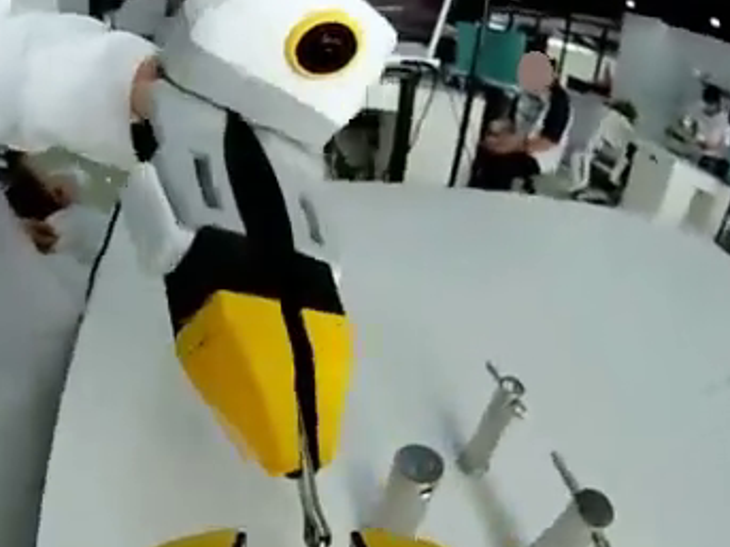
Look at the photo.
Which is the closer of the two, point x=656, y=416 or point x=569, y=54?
Point x=656, y=416
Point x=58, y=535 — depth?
14.8 centimeters
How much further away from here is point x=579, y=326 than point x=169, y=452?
18.1 centimeters
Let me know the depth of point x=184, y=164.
12.7 centimeters
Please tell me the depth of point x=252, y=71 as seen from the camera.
14.3 centimeters
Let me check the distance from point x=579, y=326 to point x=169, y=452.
35.8 centimeters
